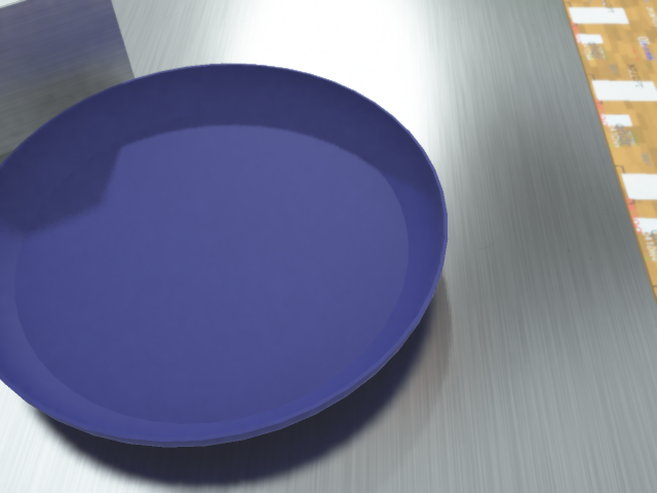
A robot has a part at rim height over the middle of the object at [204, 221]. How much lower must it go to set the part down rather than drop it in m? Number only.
0.02
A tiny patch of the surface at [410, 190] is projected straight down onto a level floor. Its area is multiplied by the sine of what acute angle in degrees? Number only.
49
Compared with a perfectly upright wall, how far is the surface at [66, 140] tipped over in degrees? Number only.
35
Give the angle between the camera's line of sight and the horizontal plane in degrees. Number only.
52
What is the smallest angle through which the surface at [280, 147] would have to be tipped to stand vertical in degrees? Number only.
90
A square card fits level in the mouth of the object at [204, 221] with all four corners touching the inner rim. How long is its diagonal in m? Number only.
0.17
